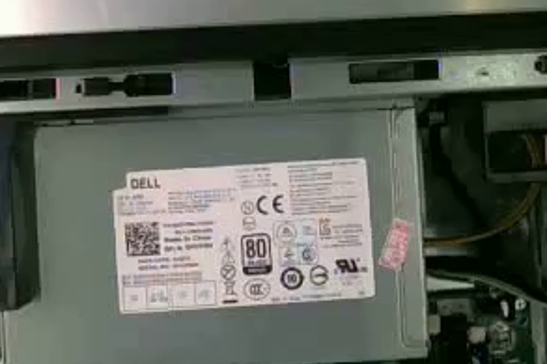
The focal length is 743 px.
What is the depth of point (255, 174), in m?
0.224
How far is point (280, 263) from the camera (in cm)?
22.4
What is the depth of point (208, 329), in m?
0.223
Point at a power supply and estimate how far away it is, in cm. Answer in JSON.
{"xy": [217, 260], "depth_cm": 22.3}
